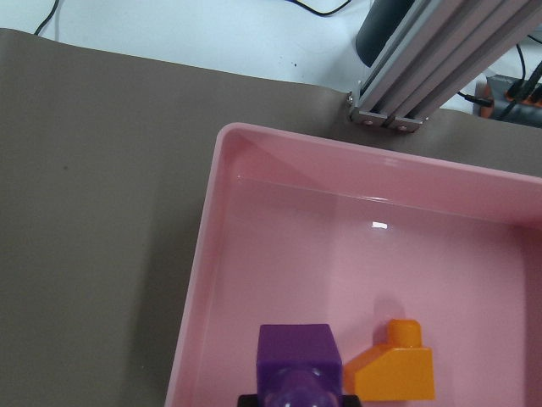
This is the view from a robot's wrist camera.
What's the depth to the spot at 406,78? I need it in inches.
11.7 in.
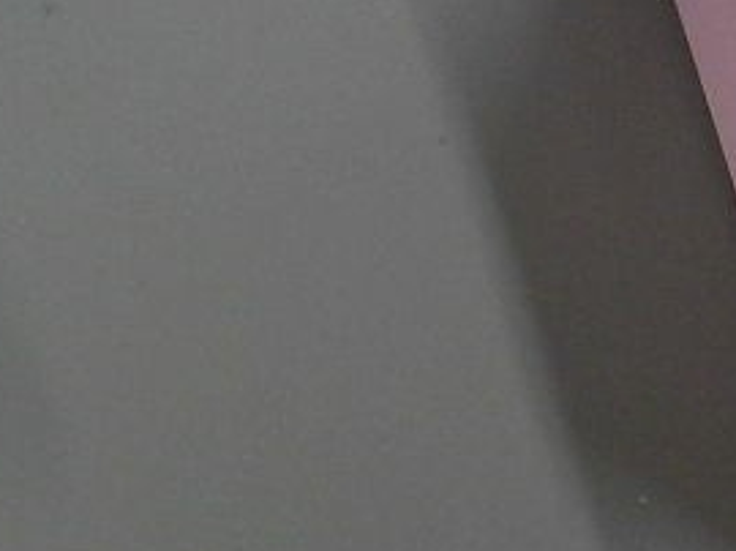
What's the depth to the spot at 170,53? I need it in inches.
11.7 in.
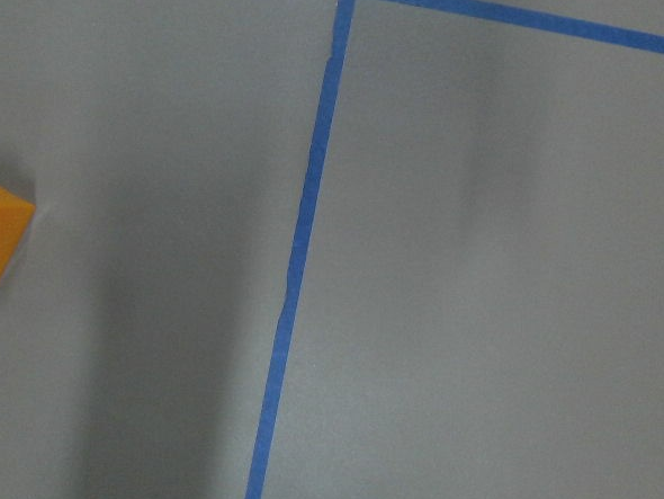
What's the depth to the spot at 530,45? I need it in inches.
12.4 in.
